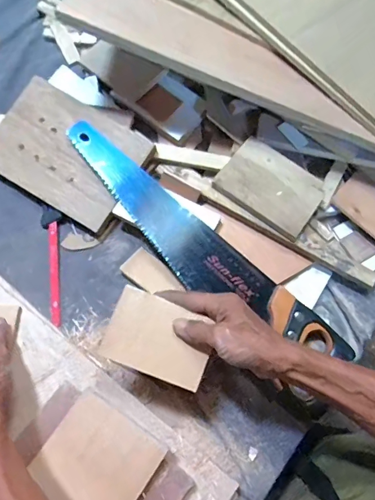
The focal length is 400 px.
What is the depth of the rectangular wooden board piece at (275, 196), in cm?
55.9
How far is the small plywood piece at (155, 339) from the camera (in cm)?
43.3
